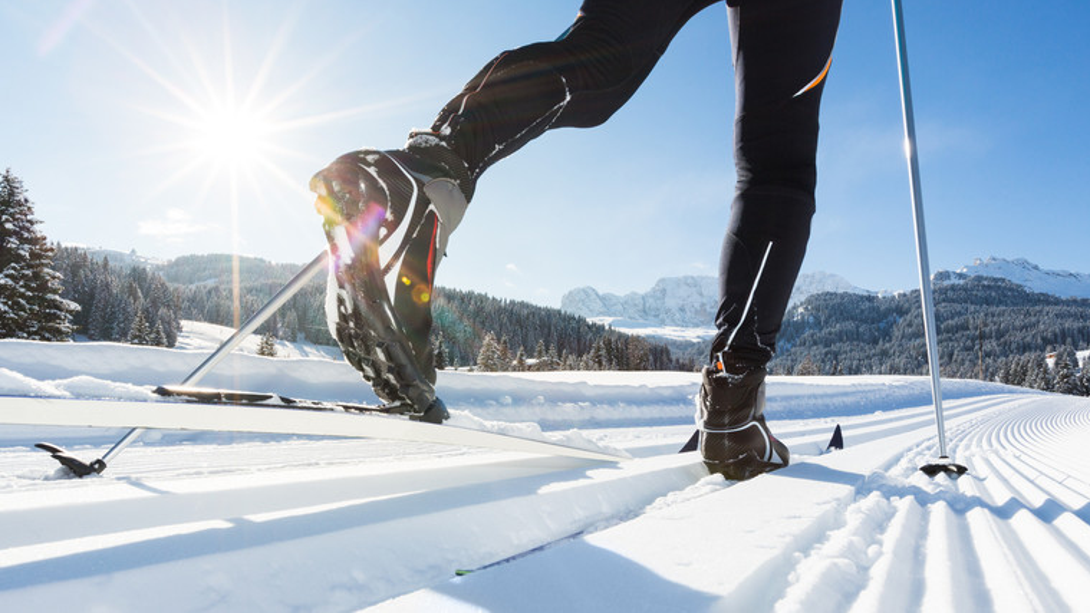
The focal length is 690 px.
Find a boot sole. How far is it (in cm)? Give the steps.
Pixel: (368, 295)
Edges: (328, 168), (417, 418)
Apparent span = √((417 - 328)² + (418 - 168)²) = 265 px
True span ≈ 29.6 cm
Depth = focal length × true span / apparent span = 690 × 29.6 / 265 = 77.1 cm
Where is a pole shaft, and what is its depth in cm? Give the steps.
Pixel: (233, 343)
Edges: (98, 461), (325, 254)
Apparent span = √((325 - 98)² + (461 - 254)²) = 307 px
True span ≈ 44.5 cm
Depth = focal length × true span / apparent span = 690 × 44.5 / 307 = 100.0 cm
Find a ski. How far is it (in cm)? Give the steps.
Pixel: (272, 399)
Edges: (154, 391), (410, 411)
Apparent span = √((410 - 154)² + (411 - 391)²) = 257 px
True span ≈ 26.3 cm
Depth = focal length × true span / apparent span = 690 × 26.3 / 257 = 70.6 cm
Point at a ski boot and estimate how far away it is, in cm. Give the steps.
Pixel: (391, 261)
Edges: (391, 152), (391, 411)
Apparent span = 411 - 152 = 259 px
True span ≈ 29.4 cm
Depth = focal length × true span / apparent span = 690 × 29.4 / 259 = 78.3 cm
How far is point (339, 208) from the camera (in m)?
0.775
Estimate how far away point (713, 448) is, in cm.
99.1
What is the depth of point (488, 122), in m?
0.845
